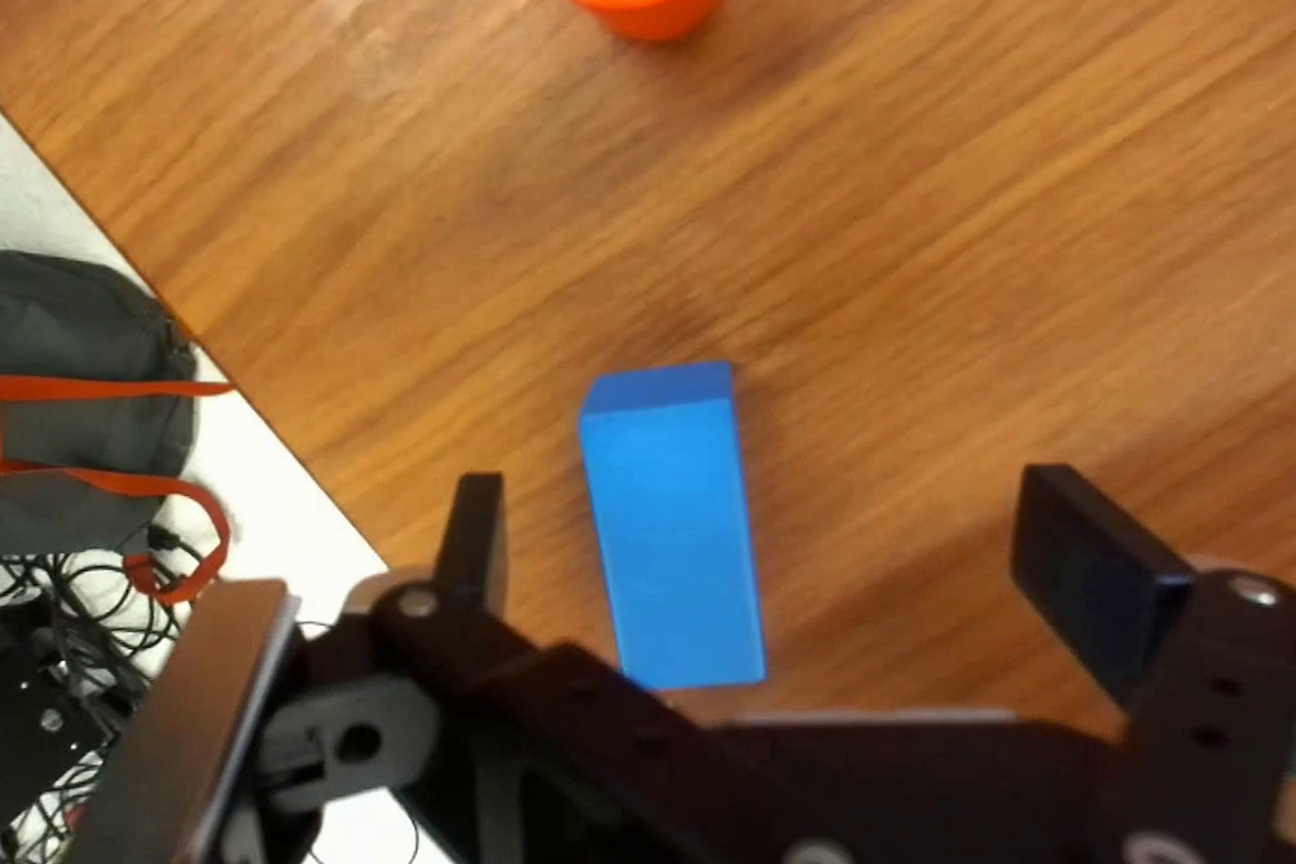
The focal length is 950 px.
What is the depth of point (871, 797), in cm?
8.5
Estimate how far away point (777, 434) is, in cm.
20.6
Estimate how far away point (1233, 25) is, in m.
0.171
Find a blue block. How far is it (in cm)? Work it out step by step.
Position in the image: (675, 542)
Opposite edges: (650, 369), (691, 688)
Size in pixels = √((691 − 650)² + (688 − 369)²) = 322 px
Physical size ≈ 6.4 cm
Depth = focal length × physical size / size in pixels = 950 × 6.4 / 322 = 18.9 cm
